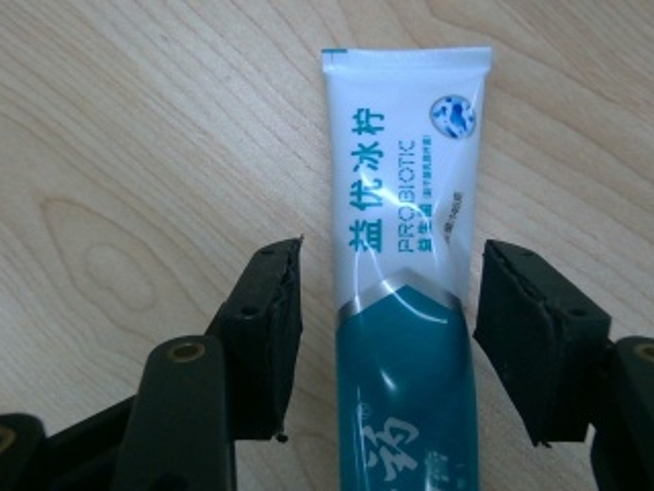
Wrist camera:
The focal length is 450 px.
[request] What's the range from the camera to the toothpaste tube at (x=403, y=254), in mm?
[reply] Around 107 millimeters.
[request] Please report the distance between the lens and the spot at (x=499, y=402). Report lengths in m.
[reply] Around 0.117 meters.
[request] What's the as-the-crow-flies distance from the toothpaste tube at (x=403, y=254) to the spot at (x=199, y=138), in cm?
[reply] Around 6.9 centimeters.
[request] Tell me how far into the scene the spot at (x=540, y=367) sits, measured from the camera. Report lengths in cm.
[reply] Around 7.2 centimeters.
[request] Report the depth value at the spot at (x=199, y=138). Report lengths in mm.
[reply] Around 131 millimeters.
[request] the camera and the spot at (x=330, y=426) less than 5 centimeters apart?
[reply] No.
